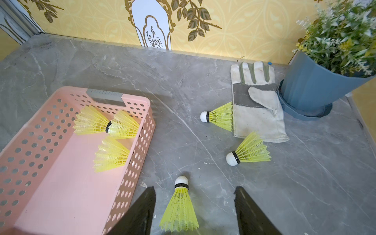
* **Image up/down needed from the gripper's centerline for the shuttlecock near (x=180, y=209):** down
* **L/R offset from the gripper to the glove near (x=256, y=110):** right: 0.171 m
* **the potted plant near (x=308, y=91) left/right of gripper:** right
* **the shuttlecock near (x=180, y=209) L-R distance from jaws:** left: 0.021 m
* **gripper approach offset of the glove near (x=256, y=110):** 0.271 m
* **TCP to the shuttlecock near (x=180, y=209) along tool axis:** 0.074 m
